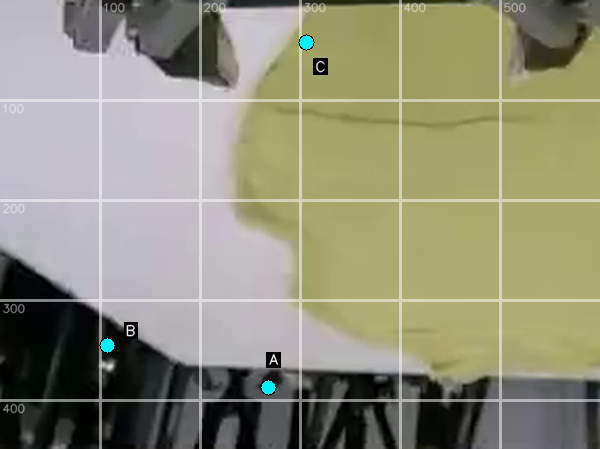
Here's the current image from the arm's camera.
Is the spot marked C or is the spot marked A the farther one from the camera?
the spot marked A
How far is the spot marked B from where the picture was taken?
about 50.8 inches
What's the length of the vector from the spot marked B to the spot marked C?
about 43.8 inches
